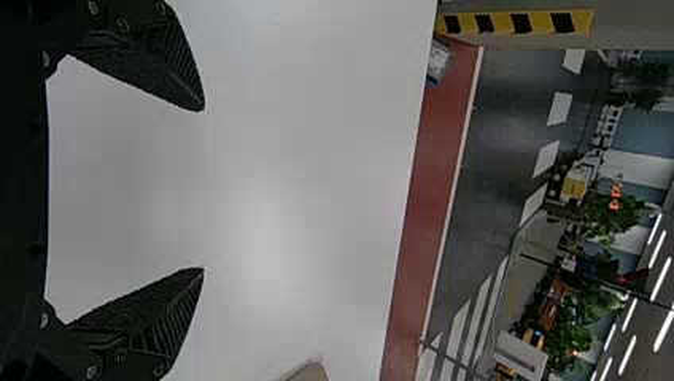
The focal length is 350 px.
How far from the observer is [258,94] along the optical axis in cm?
32.8

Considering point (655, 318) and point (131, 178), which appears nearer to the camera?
point (131, 178)

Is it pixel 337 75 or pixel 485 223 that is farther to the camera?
pixel 485 223

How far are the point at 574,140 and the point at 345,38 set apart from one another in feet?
32.706

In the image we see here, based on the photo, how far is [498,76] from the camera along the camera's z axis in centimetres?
328.1

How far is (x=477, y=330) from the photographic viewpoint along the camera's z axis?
5638mm

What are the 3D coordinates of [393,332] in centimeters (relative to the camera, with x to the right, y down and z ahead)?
(49.1, 125.7, 300.1)

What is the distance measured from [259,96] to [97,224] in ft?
0.569

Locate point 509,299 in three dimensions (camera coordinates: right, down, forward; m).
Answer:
(3.534, 2.266, 7.020)

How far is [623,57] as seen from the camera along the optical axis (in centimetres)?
1079.5

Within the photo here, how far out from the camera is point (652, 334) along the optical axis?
6.946 meters

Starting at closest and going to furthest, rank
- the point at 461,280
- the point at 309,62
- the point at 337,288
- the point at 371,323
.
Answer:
the point at 309,62
the point at 337,288
the point at 371,323
the point at 461,280

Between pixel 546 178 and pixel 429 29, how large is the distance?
768.0 centimetres

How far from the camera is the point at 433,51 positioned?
191.9 centimetres

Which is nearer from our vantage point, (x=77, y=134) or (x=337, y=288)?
(x=77, y=134)

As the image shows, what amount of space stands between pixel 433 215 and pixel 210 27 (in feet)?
9.416

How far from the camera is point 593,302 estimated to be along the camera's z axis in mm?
10020

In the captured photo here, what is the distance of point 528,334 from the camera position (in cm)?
839.7

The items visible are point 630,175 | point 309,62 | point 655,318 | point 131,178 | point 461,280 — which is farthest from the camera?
point 630,175

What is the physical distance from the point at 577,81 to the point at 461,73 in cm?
578.1

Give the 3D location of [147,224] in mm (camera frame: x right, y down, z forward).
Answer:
(-155, 29, 280)

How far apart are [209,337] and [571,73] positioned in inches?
296.05

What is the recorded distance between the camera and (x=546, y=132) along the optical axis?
18.722ft
